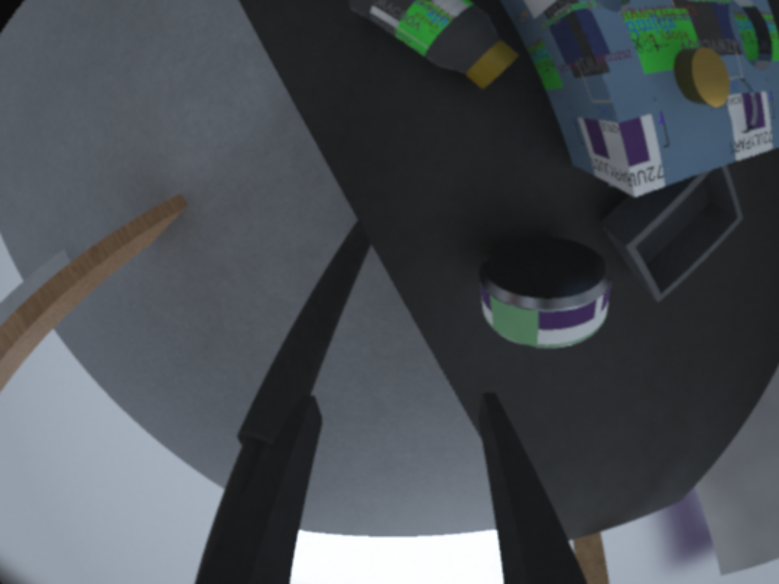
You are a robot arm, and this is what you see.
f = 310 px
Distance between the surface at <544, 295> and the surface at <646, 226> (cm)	9.5 centimeters
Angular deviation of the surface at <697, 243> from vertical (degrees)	0 degrees
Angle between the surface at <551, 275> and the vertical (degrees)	0 degrees
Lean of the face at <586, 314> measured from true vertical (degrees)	73 degrees
